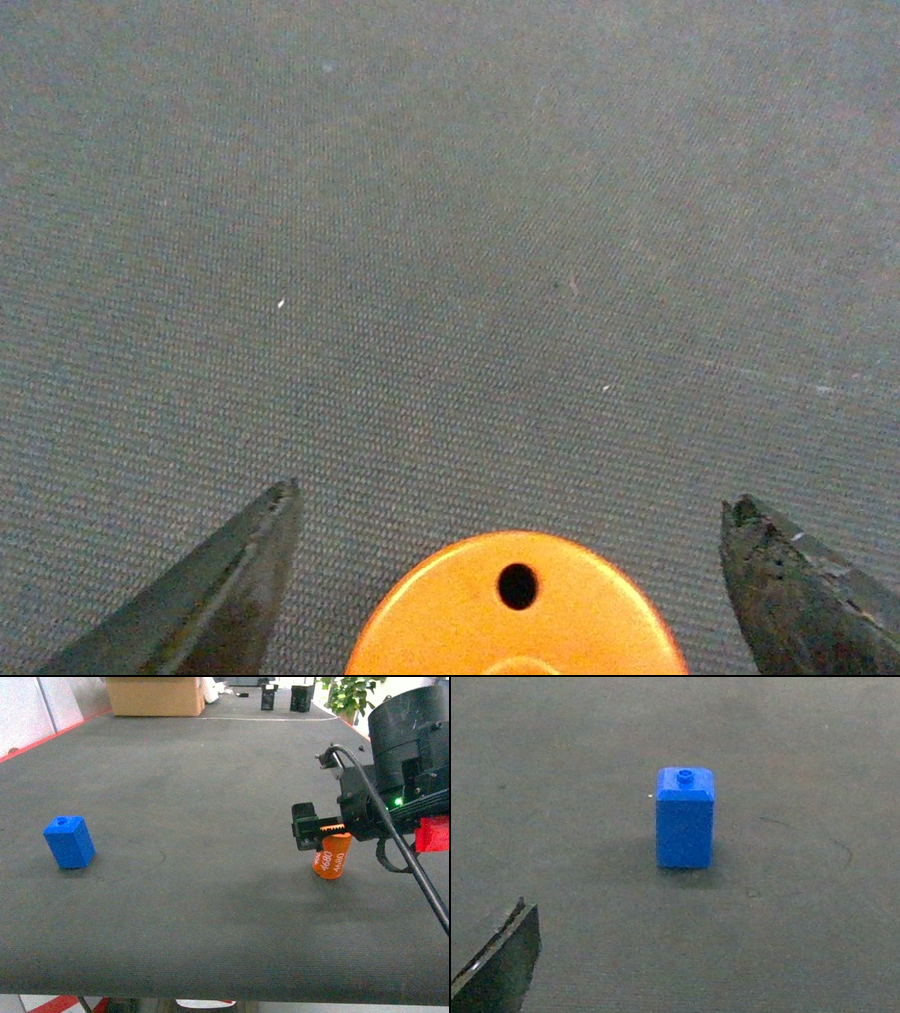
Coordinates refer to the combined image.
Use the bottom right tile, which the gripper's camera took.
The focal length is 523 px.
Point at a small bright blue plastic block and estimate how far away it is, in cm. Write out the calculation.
Pixel: (684, 818)
Edges: (684, 767), (684, 868)
Size in pixels = 868 - 767 = 101 px
Actual size ≈ 8.3 cm
Distance from the camera = focal length * actual size / size in pixels = 523 * 8.3 / 101 = 43.0 cm
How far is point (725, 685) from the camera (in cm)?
81.9
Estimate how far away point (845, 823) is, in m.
0.497
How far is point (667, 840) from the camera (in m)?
0.415
